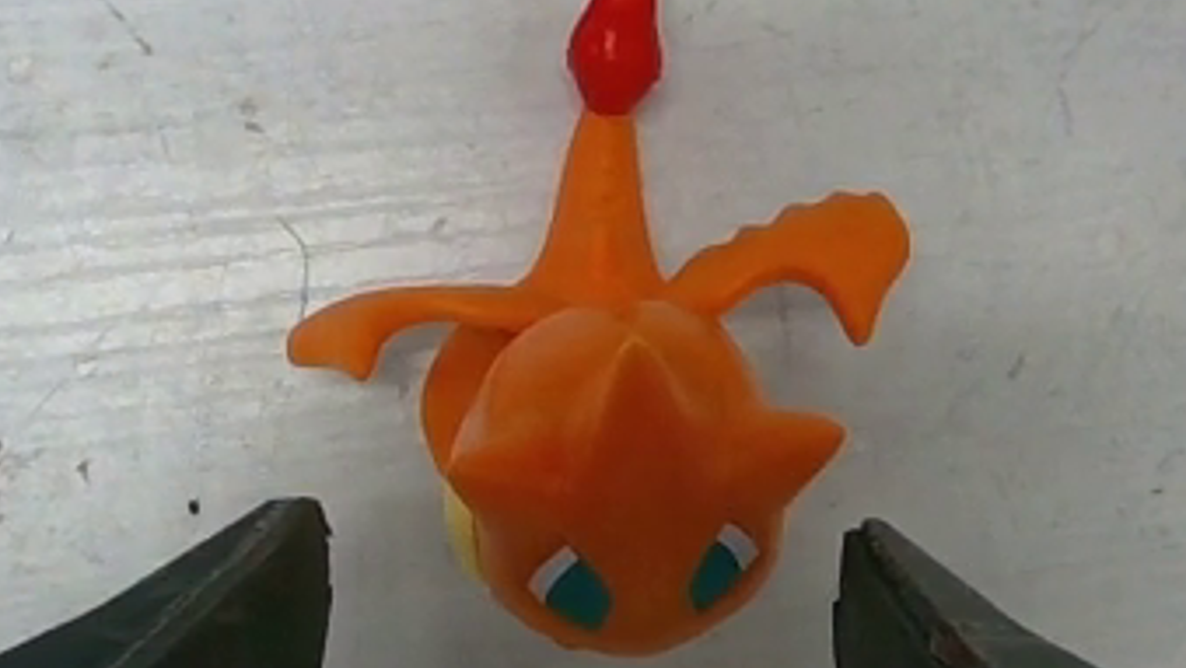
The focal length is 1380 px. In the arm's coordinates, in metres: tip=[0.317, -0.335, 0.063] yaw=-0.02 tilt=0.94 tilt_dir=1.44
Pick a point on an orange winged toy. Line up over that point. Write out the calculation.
Orange winged toy: pixel (613, 459)
Going straight down, the gripper lands at: (576, 544)
Error right in the picture ~ 0.002 m
Error up in the picture ~ 0.010 m
Picture right, in the arm's axes = (cos(yaw), sin(yaw)) = (cos(-0.02), sin(-0.02)) = (1.000, -0.020)
Picture up, in the arm's axes = (-sin(yaw), cos(yaw)) = (0.020, 1.000)
Move = error right * picture right + error up * picture up = 0.002 * (1.000, -0.020) + 0.010 * (0.020, 1.000) = (0.002, 0.010) m
Goal = tip + move = (0.317, -0.335) + (0.002, 0.010) = (0.319, -0.325) m
Length of the move = sqrt(0.002**2 + 0.010**2) = 0.010 m
Lined up before moving (within 0.02 m)? 0.010 < 0.02, so yes
